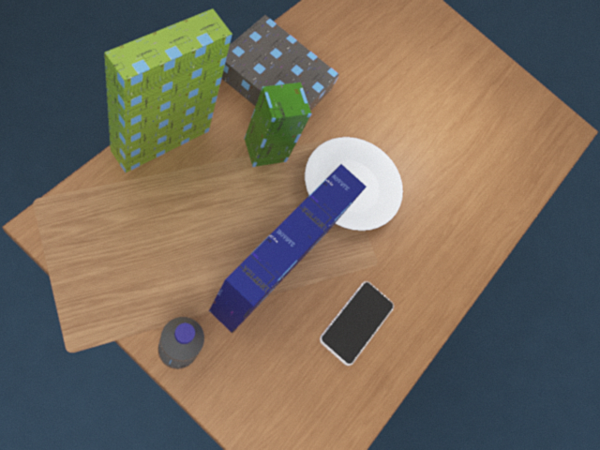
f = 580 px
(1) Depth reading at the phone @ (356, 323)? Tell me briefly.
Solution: The estimated depth of the phone @ (356, 323) from the camera is 1.10m.
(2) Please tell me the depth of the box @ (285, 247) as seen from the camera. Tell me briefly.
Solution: From the viewpoint of this photo, the box @ (285, 247) is 0.90m away.
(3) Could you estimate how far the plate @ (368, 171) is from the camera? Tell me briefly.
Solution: From the lens, the plate @ (368, 171) is about 1.24m away.
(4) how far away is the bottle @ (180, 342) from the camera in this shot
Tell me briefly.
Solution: The camera sees the bottle @ (180, 342) at a depth of 0.87m.
